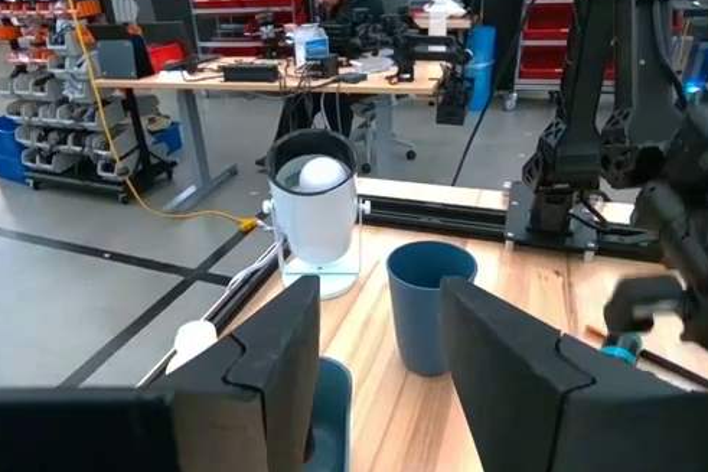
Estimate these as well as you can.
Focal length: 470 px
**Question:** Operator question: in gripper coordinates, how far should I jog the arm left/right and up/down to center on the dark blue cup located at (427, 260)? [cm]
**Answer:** Move 7.9 centimeters to the right and 14.9 centimeters down.

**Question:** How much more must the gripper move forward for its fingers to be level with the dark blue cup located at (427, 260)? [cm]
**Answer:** 34.2 centimeters more.

